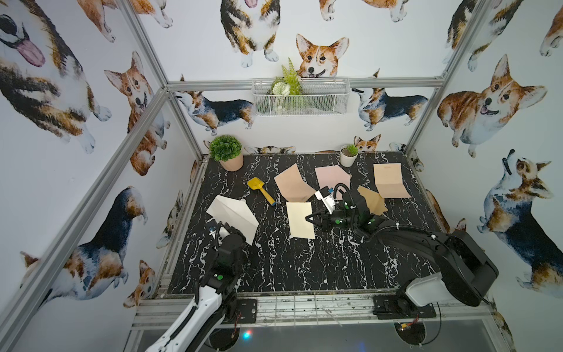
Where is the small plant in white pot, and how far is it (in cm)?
(349, 152), 113.1 cm
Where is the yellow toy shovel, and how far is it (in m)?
(255, 183), 1.089 m
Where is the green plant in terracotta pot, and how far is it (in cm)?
(226, 150), 103.6 cm
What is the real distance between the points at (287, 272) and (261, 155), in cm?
65.8
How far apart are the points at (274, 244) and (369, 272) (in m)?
0.385
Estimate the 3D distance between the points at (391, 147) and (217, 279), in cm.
110.9
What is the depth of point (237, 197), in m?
1.060
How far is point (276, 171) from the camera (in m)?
1.169
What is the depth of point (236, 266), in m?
0.664
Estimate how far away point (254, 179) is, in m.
1.124
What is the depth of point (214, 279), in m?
0.610
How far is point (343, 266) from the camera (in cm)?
85.1
